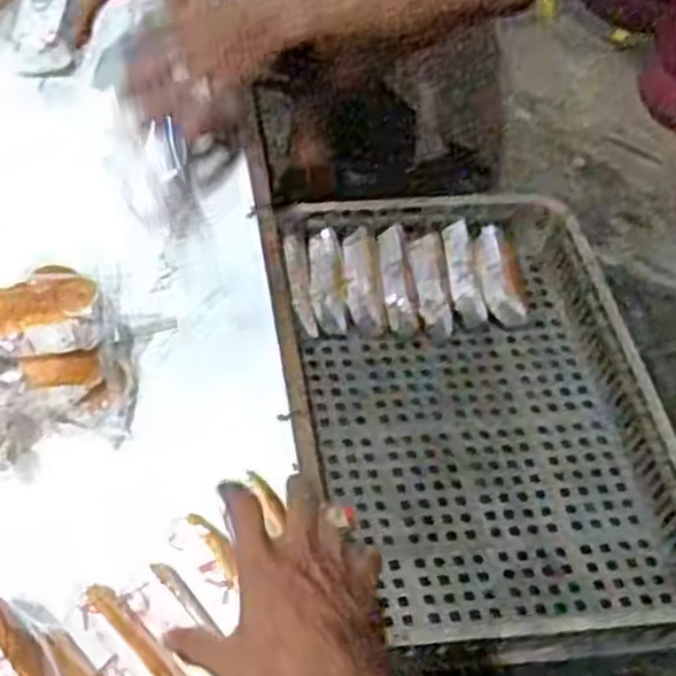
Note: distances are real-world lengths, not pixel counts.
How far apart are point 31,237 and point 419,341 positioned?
0.527 metres

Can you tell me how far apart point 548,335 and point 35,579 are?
2.642 feet

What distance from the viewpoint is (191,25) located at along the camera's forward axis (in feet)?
2.776

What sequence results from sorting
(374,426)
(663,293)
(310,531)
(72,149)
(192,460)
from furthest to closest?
(663,293) > (374,426) > (72,149) > (192,460) > (310,531)

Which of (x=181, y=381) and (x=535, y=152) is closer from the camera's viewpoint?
(x=181, y=381)

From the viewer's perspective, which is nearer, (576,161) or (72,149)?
(72,149)

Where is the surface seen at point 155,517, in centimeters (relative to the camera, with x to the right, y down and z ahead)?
(-14.3, 14.0, 69.1)

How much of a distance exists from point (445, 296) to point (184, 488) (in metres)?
0.577

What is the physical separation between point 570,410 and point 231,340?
52.9 centimetres

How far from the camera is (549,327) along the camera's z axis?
1260 mm

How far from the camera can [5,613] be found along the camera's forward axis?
522 mm

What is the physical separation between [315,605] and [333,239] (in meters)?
0.786

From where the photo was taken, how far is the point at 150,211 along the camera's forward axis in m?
0.867

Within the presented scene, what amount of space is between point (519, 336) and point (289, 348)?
491 mm

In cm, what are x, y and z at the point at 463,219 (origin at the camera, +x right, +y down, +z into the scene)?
(16.0, -15.1, 128.0)

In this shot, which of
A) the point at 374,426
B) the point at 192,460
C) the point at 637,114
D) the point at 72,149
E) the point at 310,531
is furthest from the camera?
the point at 637,114

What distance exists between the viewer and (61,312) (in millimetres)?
659

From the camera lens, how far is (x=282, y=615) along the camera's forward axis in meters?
0.490

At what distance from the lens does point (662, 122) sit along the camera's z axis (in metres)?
1.574

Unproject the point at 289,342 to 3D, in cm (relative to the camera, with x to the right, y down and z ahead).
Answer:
(-4.5, 0.6, 82.3)

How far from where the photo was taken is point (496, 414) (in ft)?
3.867

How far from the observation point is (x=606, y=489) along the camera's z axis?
1115 millimetres

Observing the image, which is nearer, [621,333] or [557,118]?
[621,333]
